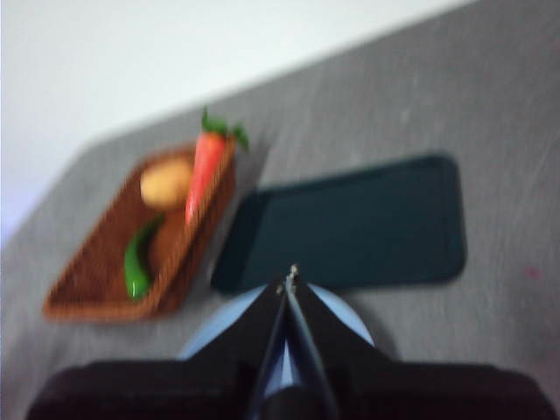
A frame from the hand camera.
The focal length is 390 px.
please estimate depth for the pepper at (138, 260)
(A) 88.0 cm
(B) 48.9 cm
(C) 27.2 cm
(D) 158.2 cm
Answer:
(B) 48.9 cm
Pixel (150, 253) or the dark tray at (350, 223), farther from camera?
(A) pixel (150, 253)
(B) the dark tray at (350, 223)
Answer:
(A) pixel (150, 253)
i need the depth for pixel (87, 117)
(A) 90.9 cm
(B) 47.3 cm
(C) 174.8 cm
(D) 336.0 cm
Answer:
(A) 90.9 cm
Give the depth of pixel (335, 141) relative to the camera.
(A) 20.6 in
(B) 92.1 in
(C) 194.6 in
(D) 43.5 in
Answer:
(A) 20.6 in
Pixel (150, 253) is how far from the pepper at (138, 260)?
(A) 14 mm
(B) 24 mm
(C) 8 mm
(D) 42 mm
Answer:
(D) 42 mm
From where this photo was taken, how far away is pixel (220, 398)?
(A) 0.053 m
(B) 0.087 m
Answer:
(A) 0.053 m
